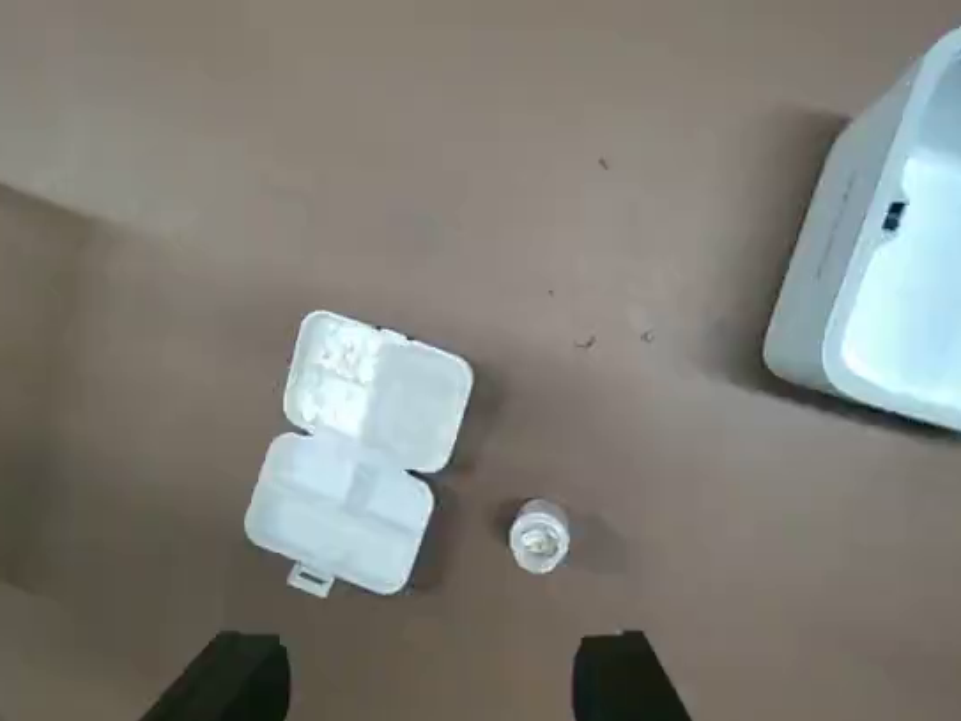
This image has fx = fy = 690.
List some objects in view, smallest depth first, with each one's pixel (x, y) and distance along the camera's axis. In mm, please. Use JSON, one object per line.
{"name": "small white bottle", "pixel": [538, 534], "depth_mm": 384}
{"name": "white plastic bin", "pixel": [342, 498], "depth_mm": 427}

